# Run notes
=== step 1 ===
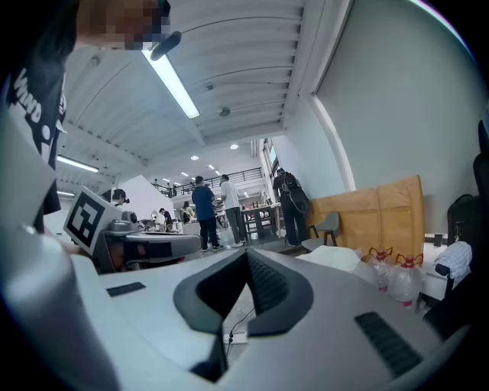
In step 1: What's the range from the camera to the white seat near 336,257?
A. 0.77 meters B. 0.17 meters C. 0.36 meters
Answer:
A
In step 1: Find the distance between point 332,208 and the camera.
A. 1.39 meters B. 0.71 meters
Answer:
A
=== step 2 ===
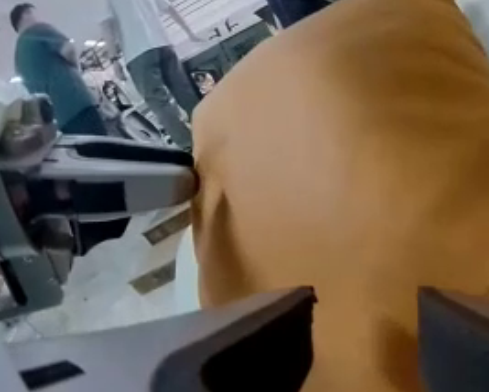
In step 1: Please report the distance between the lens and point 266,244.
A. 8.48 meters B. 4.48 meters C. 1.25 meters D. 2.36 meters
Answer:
D
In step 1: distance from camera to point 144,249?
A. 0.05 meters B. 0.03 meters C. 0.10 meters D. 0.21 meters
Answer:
C
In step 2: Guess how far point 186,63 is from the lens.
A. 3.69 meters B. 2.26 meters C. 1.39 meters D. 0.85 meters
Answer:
B
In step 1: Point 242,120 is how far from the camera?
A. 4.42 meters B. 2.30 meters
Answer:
B
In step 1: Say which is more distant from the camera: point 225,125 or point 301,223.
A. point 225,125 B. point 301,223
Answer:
A
